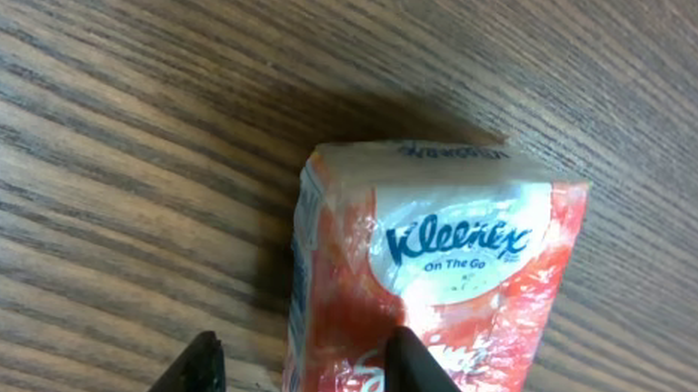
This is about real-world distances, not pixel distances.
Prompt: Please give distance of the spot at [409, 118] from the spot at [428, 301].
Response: 1.6 inches

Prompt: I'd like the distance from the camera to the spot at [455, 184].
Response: 3.5 inches

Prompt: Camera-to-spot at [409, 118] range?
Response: 4.2 inches

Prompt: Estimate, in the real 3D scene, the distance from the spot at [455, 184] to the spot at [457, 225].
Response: 0.3 inches

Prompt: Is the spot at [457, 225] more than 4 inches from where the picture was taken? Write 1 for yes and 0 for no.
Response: 0

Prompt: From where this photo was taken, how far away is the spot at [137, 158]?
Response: 3.6 inches

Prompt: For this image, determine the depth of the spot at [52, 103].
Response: 3.2 inches

